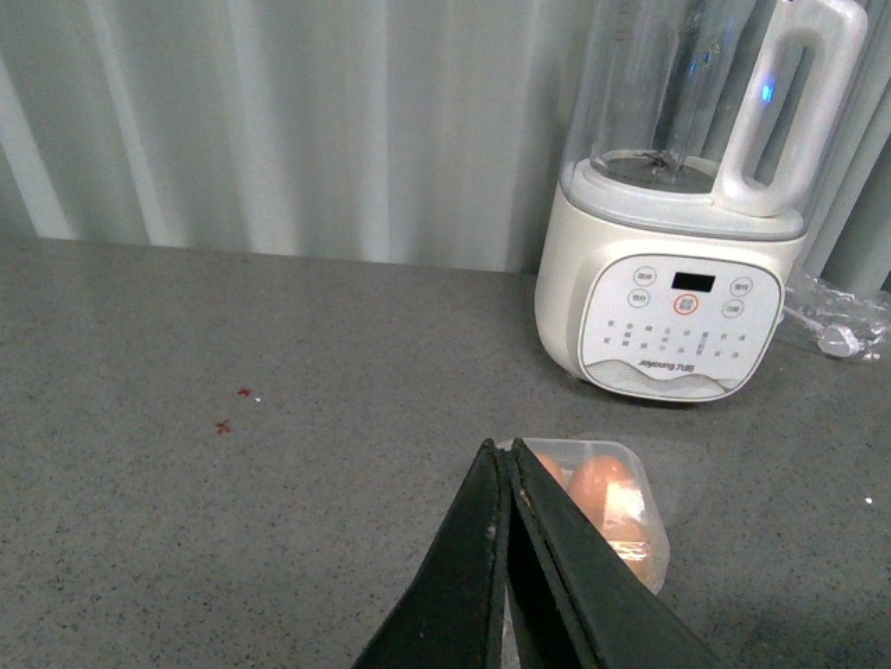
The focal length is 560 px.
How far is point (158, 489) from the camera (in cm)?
39.2
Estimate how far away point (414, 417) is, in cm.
47.2
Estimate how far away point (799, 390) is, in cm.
53.4
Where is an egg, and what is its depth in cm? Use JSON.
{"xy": [602, 484], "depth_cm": 34.5}
